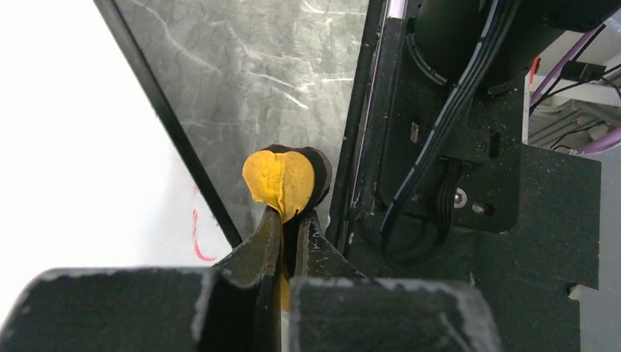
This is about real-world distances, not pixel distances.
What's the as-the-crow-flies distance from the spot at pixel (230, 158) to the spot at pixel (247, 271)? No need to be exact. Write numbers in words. Four inches.
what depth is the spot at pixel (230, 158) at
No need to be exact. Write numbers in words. Seven inches.
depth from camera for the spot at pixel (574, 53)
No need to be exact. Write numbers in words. Twenty-five inches.
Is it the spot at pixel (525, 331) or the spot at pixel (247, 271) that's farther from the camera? The spot at pixel (525, 331).
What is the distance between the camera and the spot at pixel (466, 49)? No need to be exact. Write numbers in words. Six inches.
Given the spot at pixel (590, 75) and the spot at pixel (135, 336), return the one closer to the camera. The spot at pixel (135, 336).
